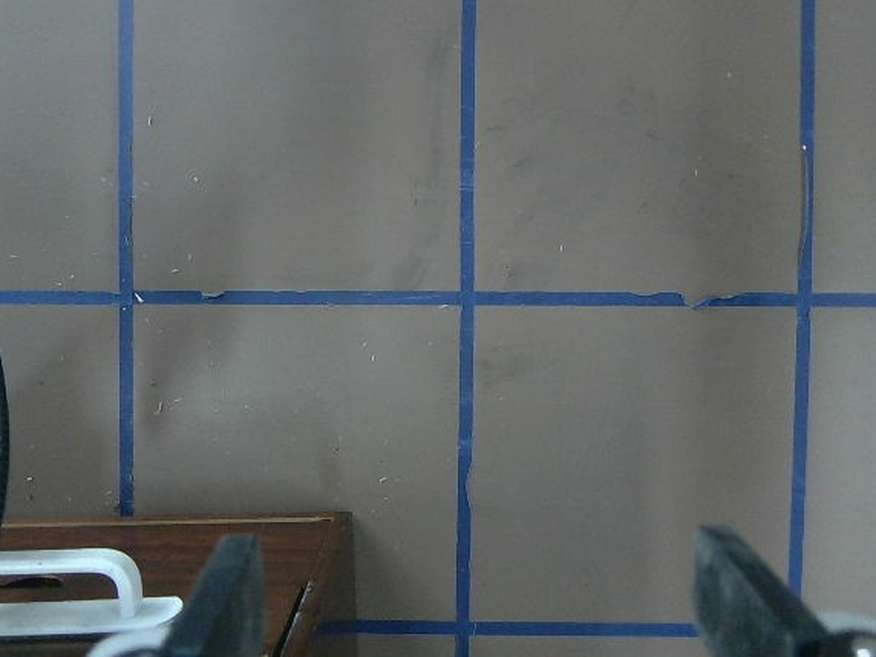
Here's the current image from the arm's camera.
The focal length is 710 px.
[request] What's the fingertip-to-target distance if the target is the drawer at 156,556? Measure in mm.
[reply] It measures 370 millimeters.
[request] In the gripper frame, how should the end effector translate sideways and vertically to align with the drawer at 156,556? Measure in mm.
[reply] It's 185 millimeters to the left and 145 millimeters down in the gripper's frame.
